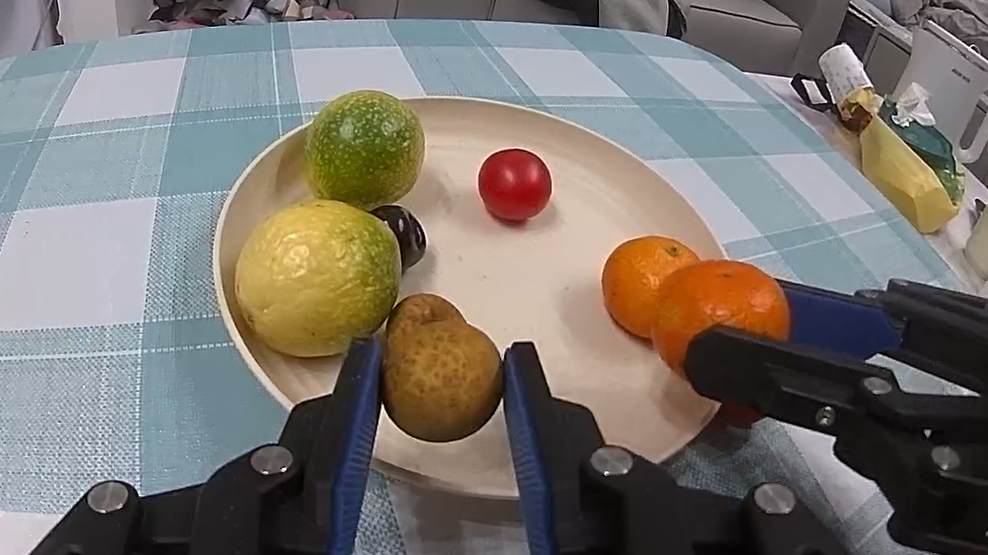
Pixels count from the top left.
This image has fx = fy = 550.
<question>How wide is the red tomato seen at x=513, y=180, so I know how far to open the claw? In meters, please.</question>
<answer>0.030 m</answer>
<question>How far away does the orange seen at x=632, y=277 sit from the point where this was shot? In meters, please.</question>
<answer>0.181 m</answer>
